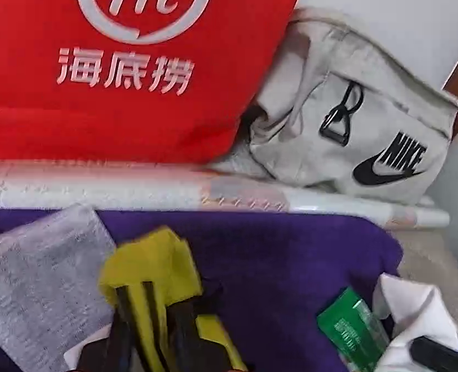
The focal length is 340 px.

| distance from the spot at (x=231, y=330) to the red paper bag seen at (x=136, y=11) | 0.212 m |
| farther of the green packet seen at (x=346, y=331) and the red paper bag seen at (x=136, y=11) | The green packet |
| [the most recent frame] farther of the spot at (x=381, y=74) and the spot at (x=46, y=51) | The spot at (x=381, y=74) |
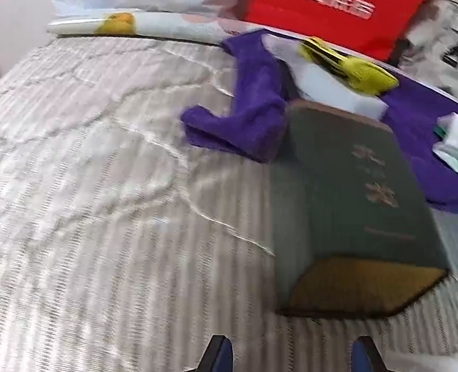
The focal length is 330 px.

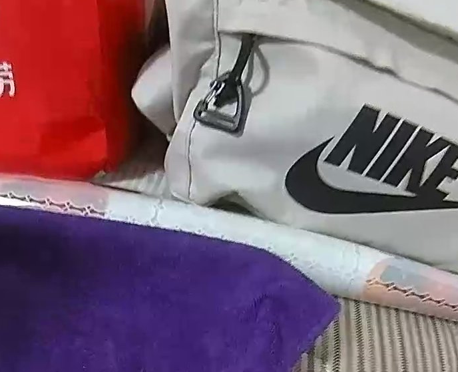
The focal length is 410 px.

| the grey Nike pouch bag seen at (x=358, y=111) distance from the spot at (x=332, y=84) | 0.022 m |
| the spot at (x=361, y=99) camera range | 0.233 m |
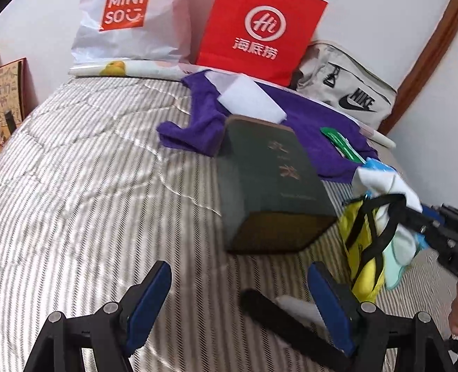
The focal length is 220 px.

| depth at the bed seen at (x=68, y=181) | 0.172 m |
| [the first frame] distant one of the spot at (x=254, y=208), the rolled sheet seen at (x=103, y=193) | The spot at (x=254, y=208) |
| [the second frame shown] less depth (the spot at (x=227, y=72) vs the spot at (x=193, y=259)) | The spot at (x=193, y=259) |
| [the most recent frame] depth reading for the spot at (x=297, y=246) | 0.179 m |
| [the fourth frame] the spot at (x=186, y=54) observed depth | 0.395 m |
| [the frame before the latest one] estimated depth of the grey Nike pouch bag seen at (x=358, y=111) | 0.234 m |
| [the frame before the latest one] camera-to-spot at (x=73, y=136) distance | 0.292 m |
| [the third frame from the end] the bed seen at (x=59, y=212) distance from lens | 0.187 m |
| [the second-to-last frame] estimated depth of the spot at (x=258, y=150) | 0.252 m |
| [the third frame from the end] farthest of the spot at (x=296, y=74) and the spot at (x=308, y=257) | The spot at (x=296, y=74) |
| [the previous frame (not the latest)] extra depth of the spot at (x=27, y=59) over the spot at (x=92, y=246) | 0.037 m |
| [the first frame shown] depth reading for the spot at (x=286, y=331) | 0.221 m |
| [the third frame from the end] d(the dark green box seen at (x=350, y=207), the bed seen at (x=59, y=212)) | 0.169 m |
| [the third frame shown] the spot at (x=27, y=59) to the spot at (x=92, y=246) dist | 0.146 m |
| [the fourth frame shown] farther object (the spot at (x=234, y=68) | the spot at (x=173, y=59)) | The spot at (x=234, y=68) |
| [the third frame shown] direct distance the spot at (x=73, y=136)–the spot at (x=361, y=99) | 0.201 m |
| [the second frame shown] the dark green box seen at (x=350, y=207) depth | 0.139 m |
